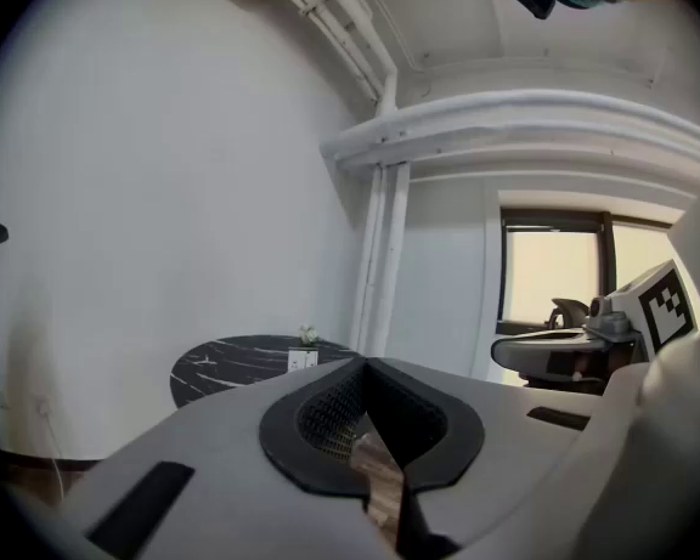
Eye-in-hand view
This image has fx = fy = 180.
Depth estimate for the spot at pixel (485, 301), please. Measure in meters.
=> It's about 0.901 m away.
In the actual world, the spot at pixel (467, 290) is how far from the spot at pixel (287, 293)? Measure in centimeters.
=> It's about 108.1 cm.
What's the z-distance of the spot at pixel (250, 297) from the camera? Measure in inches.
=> 35.9 in from the camera.
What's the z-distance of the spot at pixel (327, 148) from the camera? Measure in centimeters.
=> 110.6 cm or so.
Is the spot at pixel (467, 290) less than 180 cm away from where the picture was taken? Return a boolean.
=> true
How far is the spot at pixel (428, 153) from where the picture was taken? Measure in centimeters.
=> Its depth is about 92.2 cm.
